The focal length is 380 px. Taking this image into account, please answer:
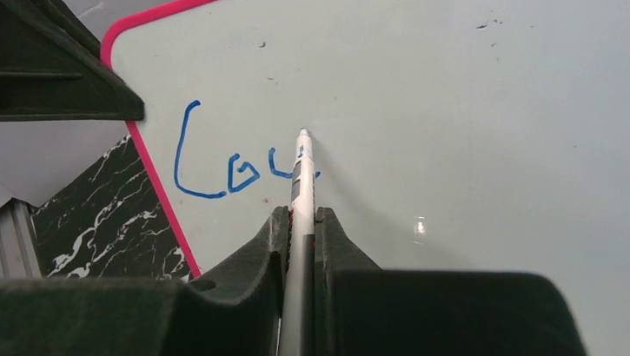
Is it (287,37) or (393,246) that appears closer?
(287,37)

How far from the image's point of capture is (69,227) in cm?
50.6

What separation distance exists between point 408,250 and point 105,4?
51.0cm

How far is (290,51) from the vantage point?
185 millimetres

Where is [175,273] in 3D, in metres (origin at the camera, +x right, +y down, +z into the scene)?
(-0.150, 0.103, 0.409)

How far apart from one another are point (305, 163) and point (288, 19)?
0.233 feet

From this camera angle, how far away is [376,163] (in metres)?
0.197

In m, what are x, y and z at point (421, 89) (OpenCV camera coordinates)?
(0.050, -0.042, 0.176)

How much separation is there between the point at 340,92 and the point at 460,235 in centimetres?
10.0

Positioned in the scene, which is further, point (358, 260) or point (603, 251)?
point (603, 251)

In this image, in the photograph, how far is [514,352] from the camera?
30mm

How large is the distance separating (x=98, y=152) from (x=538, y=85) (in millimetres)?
587

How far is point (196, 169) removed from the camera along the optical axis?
227 millimetres

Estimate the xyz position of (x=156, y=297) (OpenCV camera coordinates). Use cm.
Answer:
(-1.4, 1.1, 3.4)

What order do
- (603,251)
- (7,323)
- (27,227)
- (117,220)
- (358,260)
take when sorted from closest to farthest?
(7,323) < (358,260) < (603,251) < (117,220) < (27,227)

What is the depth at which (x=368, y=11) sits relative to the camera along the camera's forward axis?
0.169 metres

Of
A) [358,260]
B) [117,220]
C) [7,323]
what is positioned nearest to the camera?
[7,323]

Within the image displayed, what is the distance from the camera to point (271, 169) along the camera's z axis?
21.5 centimetres

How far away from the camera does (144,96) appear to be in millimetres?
216

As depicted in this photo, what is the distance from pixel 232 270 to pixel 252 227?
5.96 inches

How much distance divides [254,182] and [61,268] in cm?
39.1

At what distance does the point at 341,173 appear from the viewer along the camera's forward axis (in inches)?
8.05

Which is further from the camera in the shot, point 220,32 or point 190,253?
point 190,253
